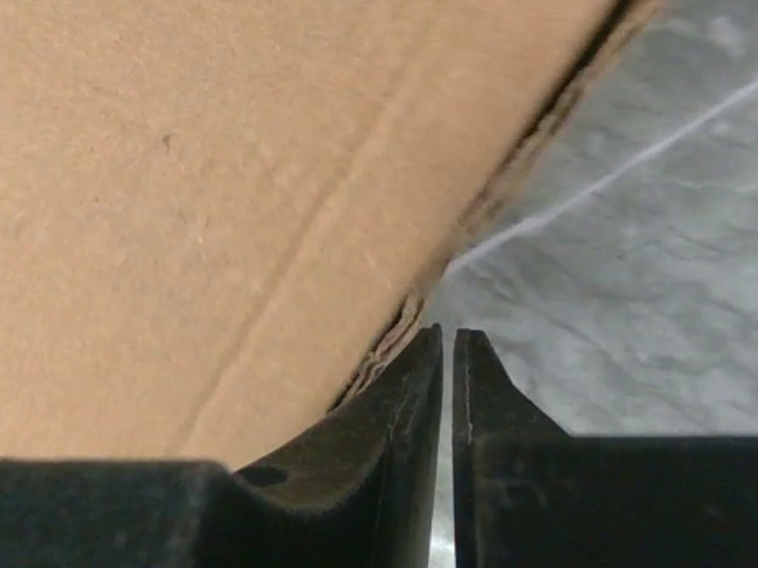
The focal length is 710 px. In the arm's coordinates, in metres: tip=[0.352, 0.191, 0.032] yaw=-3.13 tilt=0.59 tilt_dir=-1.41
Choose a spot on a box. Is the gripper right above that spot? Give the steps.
Box: at (171, 94)
Going straight down, the gripper lands at: (461, 309)
Error right in the picture ≈ -0.064 m
Error up in the picture ≈ 0.050 m
Picture right, in the arm's axes = (cos(yaw), sin(yaw)) = (cos(-3.13), sin(-3.13)) = (-1.000, -0.012)
Picture up, in the arm's axes = (-sin(yaw), cos(yaw)) = (0.012, -1.000)
Move = error right * picture right + error up * picture up = -0.064 * (-1.000, -0.012) + 0.050 * (0.012, -1.000) = (0.065, -0.049) m
Target = tip + move = (0.352, 0.191) + (0.065, -0.049) = (0.417, 0.142) m
Length of the move = sqrt(0.065^2 + (-0.049)^2) = 0.081 m
Lined up (within 0.02 m)? 0.081 >= 0.02, so no
